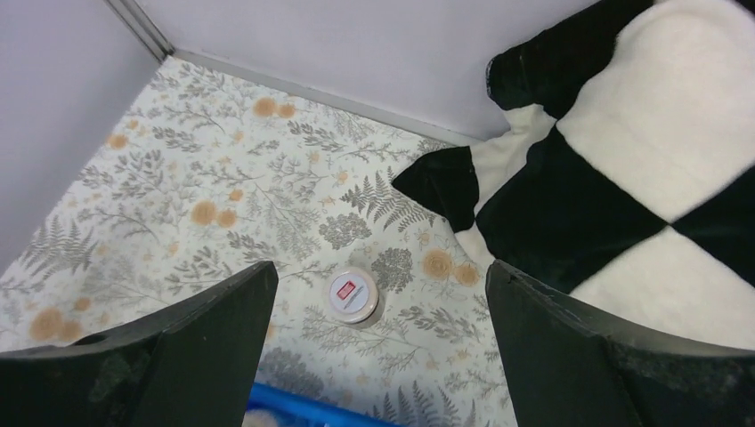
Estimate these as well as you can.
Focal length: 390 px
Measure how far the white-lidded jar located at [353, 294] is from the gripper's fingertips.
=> ~282 mm.
